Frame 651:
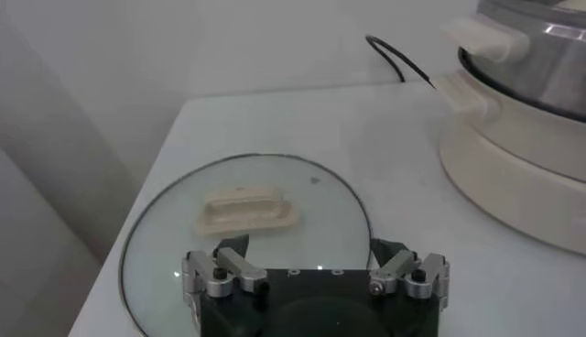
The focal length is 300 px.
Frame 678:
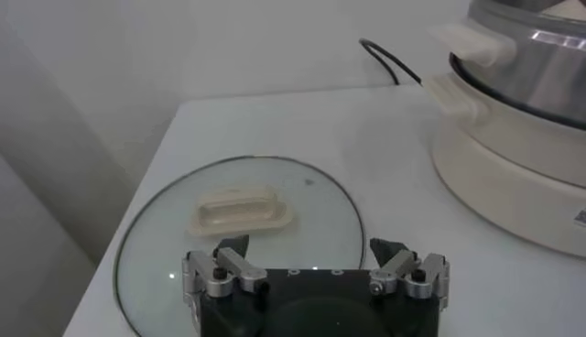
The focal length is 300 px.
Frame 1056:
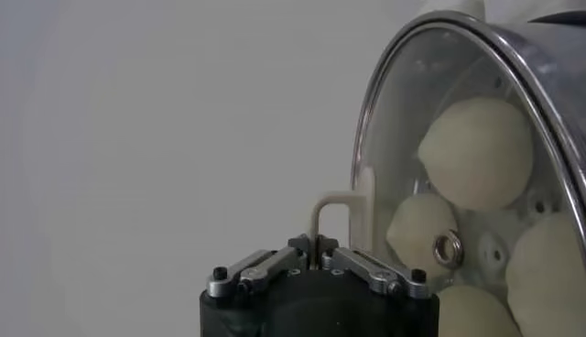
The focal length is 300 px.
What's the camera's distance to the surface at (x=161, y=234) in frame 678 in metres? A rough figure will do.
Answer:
roughly 0.36 meters
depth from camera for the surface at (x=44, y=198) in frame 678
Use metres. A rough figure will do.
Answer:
roughly 0.69 meters
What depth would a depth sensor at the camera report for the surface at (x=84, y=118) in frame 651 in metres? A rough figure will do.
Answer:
roughly 0.59 meters
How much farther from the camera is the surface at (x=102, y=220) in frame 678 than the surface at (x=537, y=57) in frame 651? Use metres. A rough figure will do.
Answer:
0.49 meters
